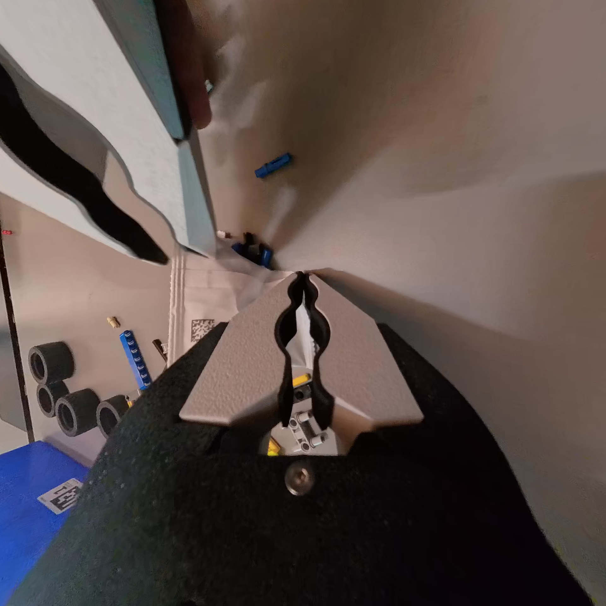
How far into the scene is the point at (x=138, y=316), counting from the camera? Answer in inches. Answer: Approx. 8.9 inches
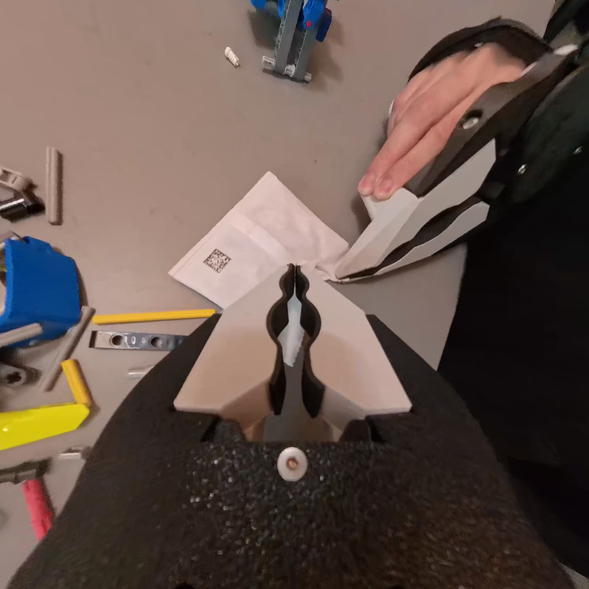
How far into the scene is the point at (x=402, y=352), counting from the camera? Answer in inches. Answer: Approx. 3.2 inches
